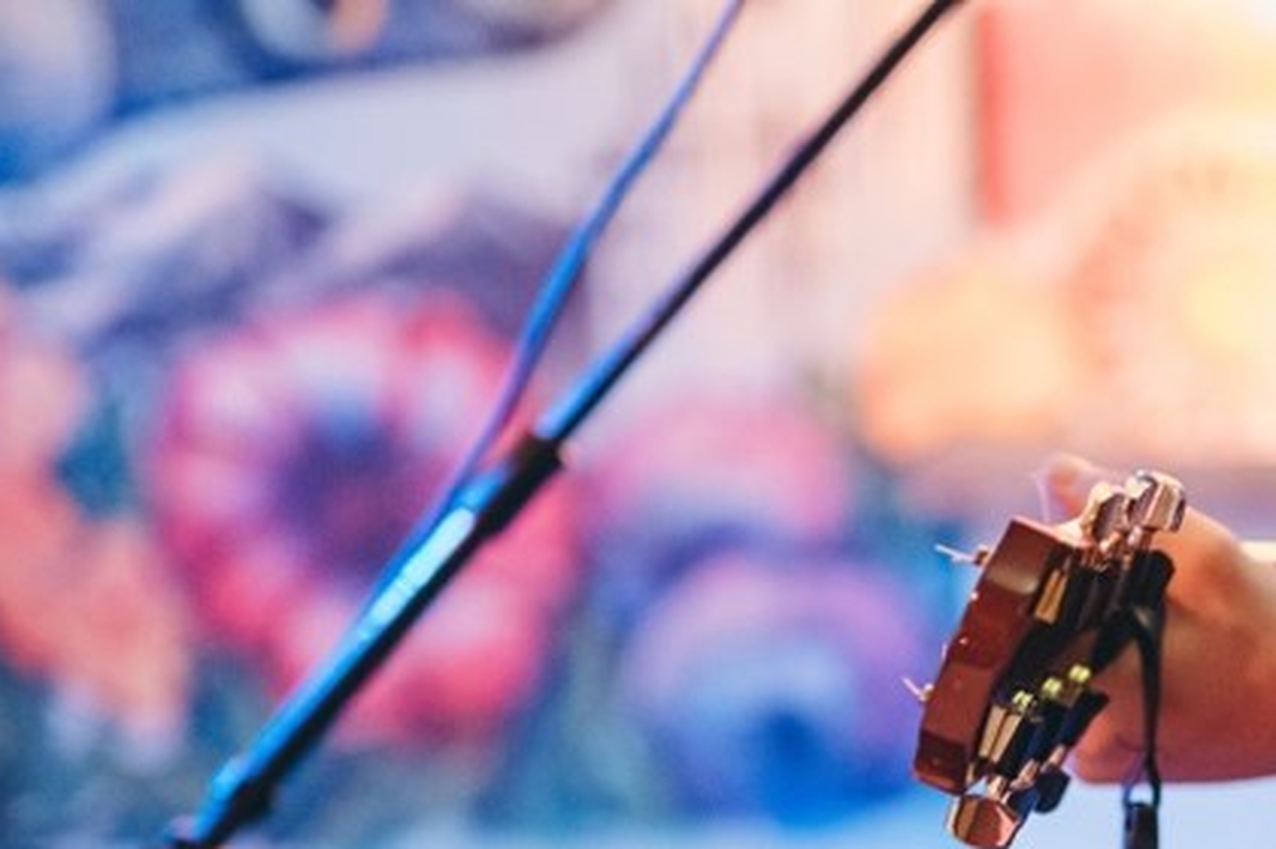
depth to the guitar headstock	111.9 centimeters
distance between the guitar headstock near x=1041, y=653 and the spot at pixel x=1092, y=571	2.7 centimeters
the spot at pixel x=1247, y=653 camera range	114.8 centimeters
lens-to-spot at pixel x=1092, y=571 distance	111.8 centimeters
